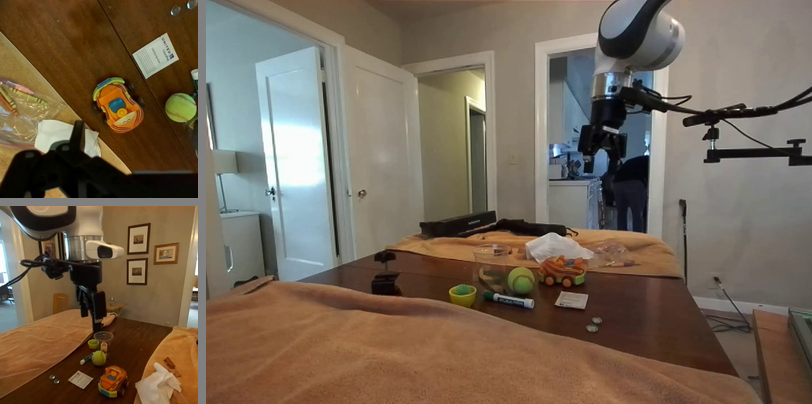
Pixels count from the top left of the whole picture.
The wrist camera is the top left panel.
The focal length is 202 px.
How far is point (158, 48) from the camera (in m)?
0.414
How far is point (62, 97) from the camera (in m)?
0.438
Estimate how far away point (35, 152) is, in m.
0.111
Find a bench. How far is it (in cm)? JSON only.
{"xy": [48, 36], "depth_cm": 38.9}
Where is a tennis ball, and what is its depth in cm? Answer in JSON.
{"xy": [180, 107], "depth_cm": 41.6}
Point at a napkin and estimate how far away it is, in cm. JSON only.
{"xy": [55, 133], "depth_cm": 42.5}
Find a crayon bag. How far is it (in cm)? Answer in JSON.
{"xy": [7, 124], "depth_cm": 41.5}
